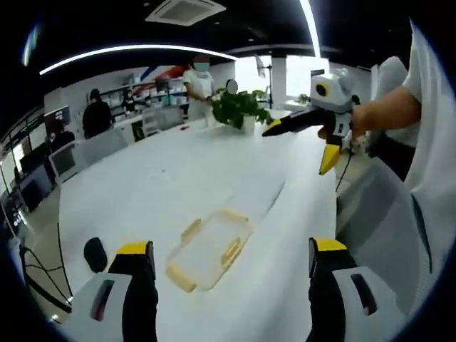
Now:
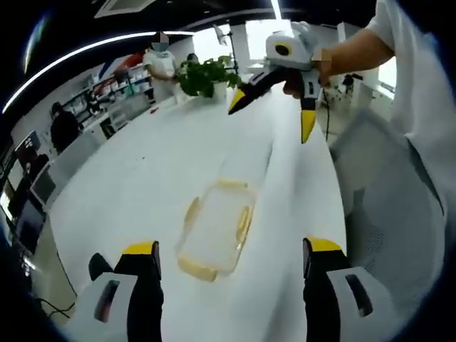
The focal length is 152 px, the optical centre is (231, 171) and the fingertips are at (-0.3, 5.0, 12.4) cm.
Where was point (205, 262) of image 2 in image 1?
[190, 275]
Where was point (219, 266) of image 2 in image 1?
[200, 282]
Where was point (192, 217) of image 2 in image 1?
[189, 235]
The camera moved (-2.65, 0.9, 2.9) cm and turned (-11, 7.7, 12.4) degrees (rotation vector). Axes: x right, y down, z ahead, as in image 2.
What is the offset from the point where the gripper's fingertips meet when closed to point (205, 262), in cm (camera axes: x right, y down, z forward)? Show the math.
Same point in image 1: (190, 275)
Lens distortion: too large to triangulate
Depth by eye ≈ 21.0 cm
Right of the camera ≈ -4.1 cm
Down from the camera ≈ 14.6 cm
From the fingertips = (right, down, depth) - fingertips = (-4.1, 14.6, 21.0) - (-0.3, 5.0, 12.4) = (-3.8, 9.6, 8.6) cm
Is that point where the fingertips would close? no
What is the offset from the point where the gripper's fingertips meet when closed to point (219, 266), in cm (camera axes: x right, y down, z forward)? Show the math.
Same point in image 1: (200, 282)
Lens distortion: significant, but it mostly cancels in the depth
With the camera's turn undone = (200, 282) rotated by (11, -7.7, -12.4) degrees = (203, 250)
Disparity in x = 203 - 219 = -16 px
Pixels from centre = 203 - 231 = -28 px
Depth = (focal length × move right - pixels from centre × move ahead) / disparity = (152 × (-2.65) - (-28) × 2.9) / (-16) = (-402.8 - (-81.2)) / (-16) = -321.6 / (-16) = 20.1 cm
Right of the camera ≈ -2.0 cm
Down from the camera ≈ 14.8 cm
From the fingertips = (right, down, depth) - fingertips = (-2.0, 14.8, 20.1) - (-0.3, 5.0, 12.4) = (-1.7, 9.8, 7.7) cm
Is that point where the fingertips would close? no
